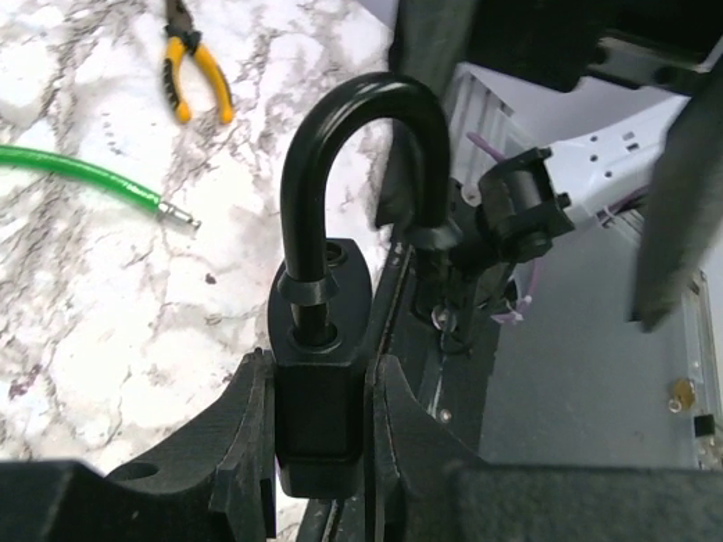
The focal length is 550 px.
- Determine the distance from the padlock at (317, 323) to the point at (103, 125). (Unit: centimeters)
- 37.8 cm
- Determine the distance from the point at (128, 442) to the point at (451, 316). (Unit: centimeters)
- 32.6 cm
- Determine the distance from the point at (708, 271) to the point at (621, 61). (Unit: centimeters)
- 108.8 cm
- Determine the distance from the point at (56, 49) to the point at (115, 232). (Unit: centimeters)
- 16.0 cm
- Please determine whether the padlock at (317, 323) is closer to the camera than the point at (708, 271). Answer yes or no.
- yes
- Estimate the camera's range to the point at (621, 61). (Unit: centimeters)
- 16.7 cm
